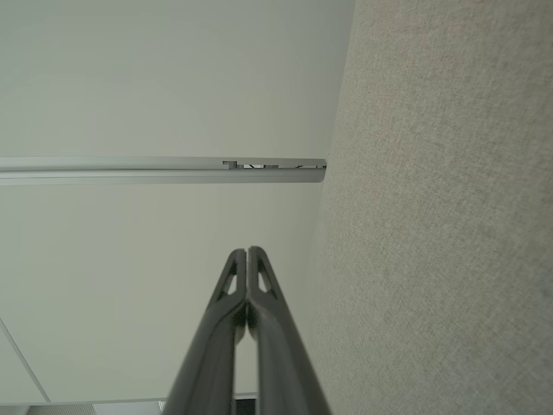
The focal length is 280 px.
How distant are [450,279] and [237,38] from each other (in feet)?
2.04

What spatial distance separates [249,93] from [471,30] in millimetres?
544

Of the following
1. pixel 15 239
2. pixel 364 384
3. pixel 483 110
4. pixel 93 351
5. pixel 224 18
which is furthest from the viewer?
pixel 93 351

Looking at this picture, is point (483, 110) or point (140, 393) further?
point (140, 393)

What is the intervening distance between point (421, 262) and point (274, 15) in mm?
606

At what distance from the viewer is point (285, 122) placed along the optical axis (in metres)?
0.69

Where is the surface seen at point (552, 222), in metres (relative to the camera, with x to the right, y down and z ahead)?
(0.106, 0.006, 0.118)

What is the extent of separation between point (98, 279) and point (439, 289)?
0.88m

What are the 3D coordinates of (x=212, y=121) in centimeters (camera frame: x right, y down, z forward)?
(-15.1, -19.9, 66.5)

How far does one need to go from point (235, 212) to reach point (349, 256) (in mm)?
494

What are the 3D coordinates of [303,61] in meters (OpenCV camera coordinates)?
(0.056, -0.314, 0.648)

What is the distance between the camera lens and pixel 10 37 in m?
0.54

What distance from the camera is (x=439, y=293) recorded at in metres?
0.17

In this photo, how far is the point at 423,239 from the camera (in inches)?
7.52

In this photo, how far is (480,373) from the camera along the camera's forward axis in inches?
5.53

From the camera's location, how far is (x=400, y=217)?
0.22 metres

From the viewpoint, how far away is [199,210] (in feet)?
2.42

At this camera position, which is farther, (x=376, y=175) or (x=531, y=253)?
(x=376, y=175)

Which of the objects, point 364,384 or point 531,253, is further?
point 364,384

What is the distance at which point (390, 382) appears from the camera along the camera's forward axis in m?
0.21

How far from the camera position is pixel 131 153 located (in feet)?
2.17

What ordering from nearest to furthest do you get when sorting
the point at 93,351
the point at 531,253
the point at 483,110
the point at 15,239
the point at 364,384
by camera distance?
the point at 531,253 < the point at 483,110 < the point at 364,384 < the point at 15,239 < the point at 93,351

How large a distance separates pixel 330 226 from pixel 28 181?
0.74 meters
